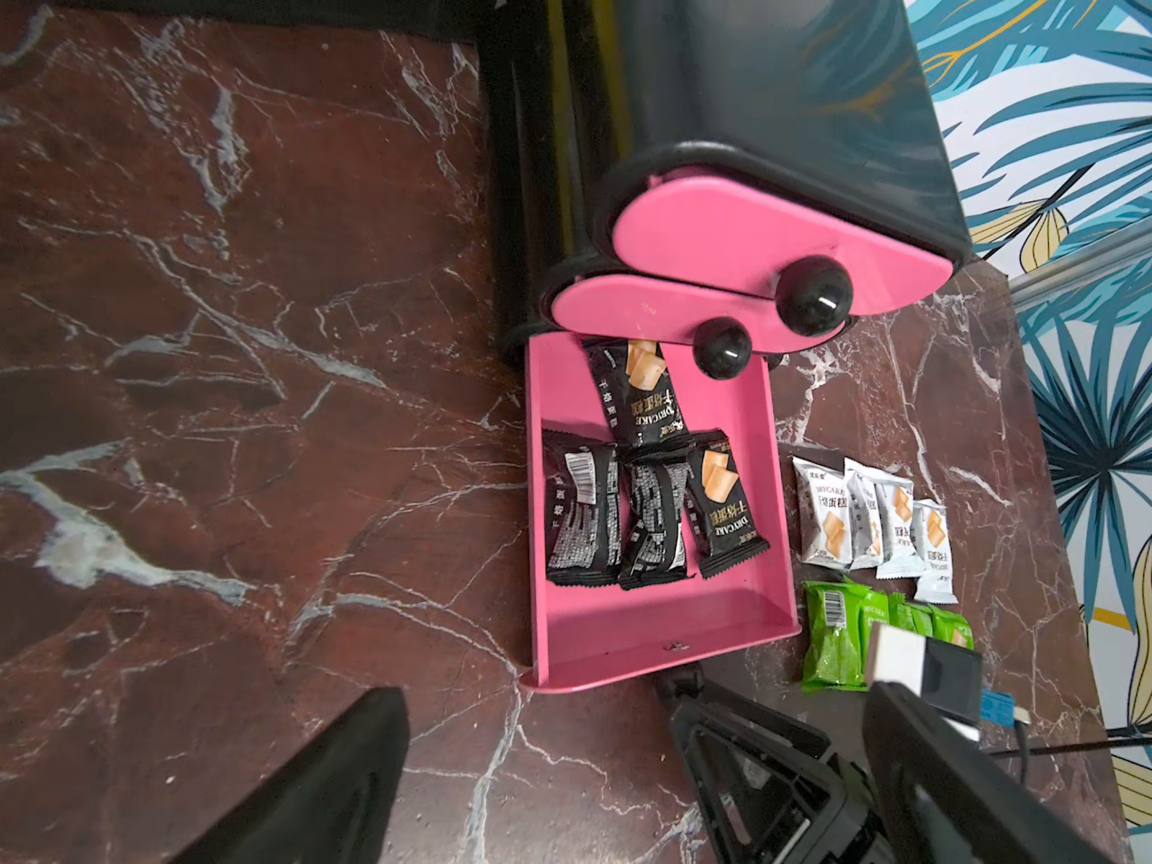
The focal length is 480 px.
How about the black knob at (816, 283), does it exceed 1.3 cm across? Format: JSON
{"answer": true}
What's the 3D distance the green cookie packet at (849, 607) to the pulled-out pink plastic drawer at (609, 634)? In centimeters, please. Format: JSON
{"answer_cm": 18.7}
